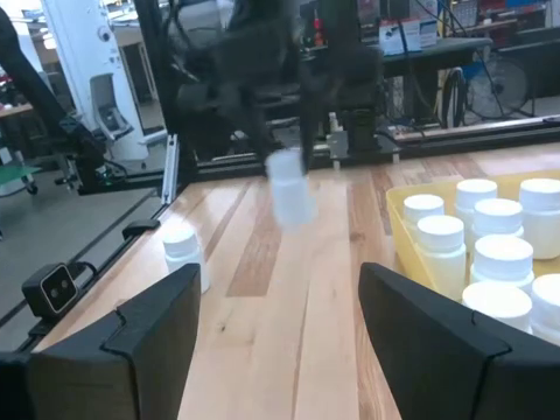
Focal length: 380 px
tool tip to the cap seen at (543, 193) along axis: 9.0 inches
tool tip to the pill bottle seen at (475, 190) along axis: 10.1 inches
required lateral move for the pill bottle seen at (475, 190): right
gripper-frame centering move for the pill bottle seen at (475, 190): right: 8.4 inches, then down: 2.1 inches
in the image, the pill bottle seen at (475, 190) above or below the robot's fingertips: above
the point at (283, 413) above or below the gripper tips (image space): below
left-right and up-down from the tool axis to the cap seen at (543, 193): right: 10.1 inches, then down: 1.8 inches
